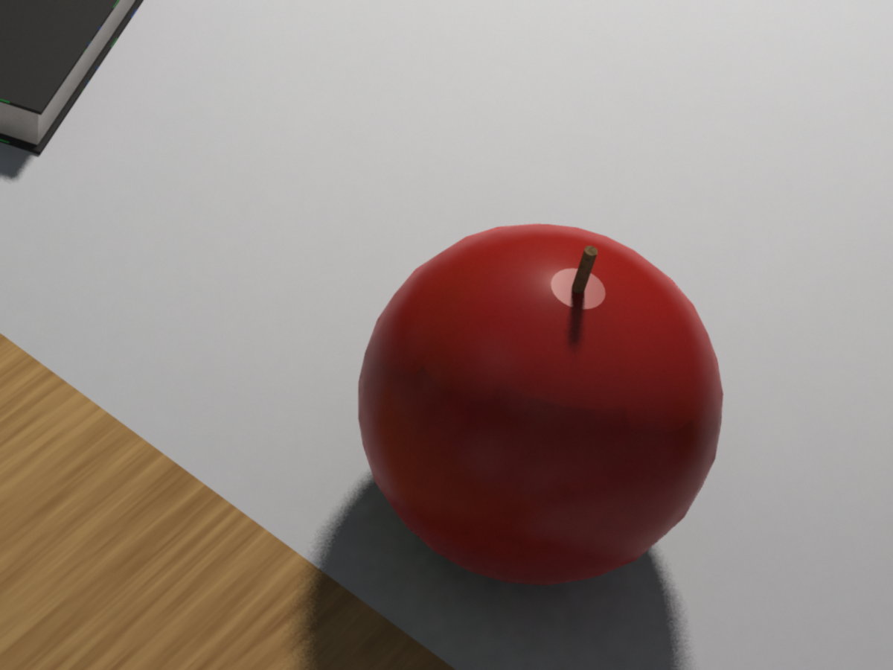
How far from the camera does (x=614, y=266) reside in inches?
13.75

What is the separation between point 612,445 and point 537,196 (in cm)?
13.6

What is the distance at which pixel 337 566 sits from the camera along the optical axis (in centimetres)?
37.1

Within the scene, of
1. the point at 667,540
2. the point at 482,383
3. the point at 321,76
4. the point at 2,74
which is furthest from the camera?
the point at 321,76

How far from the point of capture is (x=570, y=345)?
334mm

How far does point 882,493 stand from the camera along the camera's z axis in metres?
0.412

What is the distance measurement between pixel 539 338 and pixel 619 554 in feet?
0.153

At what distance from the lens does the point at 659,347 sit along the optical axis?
341mm

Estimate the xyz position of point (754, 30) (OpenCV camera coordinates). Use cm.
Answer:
(8.8, -8.7, 52.2)

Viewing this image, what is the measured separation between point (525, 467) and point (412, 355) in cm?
3.1

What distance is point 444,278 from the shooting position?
34.8 cm

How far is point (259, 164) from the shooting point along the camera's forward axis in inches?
17.59

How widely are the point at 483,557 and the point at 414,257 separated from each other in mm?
107

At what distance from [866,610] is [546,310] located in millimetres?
108

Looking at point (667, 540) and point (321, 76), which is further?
point (321, 76)

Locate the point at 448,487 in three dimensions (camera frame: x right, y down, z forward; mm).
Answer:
(0, 28, 338)

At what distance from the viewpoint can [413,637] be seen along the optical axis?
0.363 meters

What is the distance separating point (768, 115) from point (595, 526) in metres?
0.194

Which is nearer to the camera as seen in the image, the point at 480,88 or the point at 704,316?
the point at 704,316

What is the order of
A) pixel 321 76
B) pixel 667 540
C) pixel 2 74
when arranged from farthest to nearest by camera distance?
pixel 321 76 → pixel 2 74 → pixel 667 540

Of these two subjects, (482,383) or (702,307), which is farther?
(702,307)

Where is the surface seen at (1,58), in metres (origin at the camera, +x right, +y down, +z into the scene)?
(-0.106, -0.066, 0.435)

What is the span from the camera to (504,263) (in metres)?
0.345
